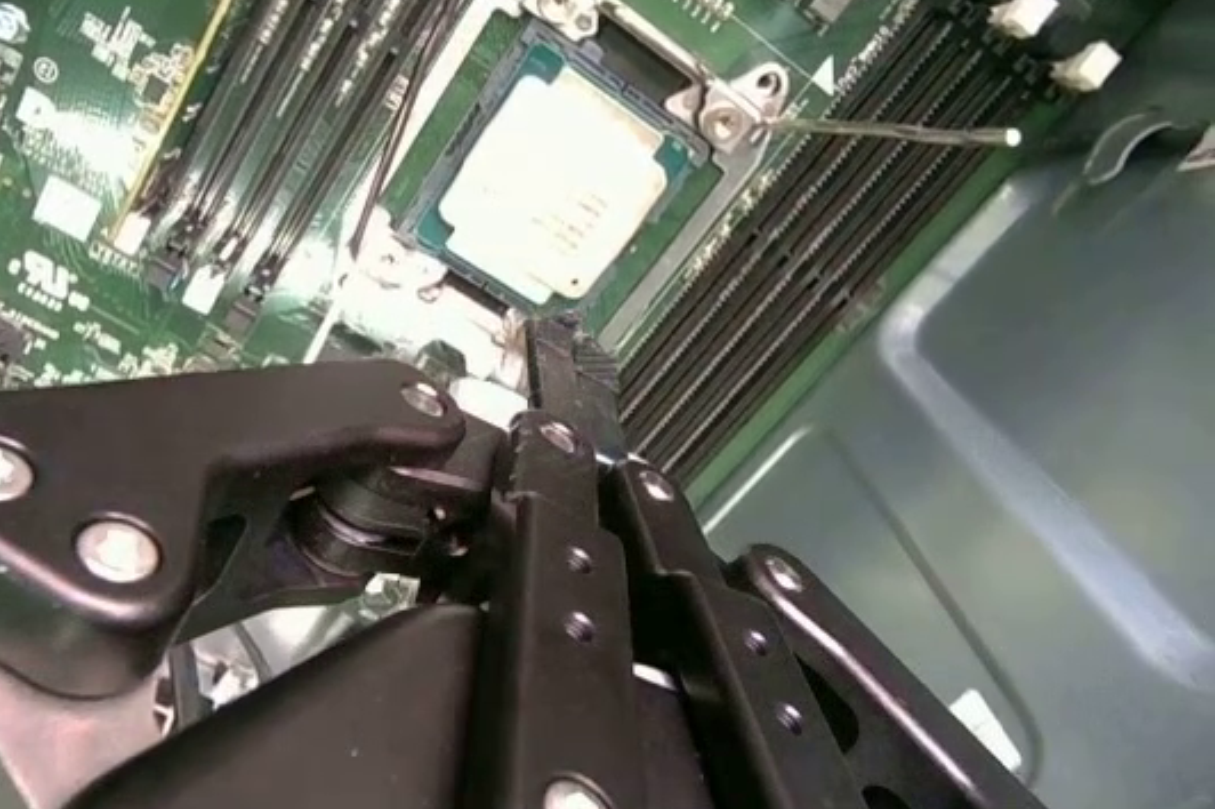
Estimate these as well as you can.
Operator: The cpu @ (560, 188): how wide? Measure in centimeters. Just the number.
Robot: 4.1
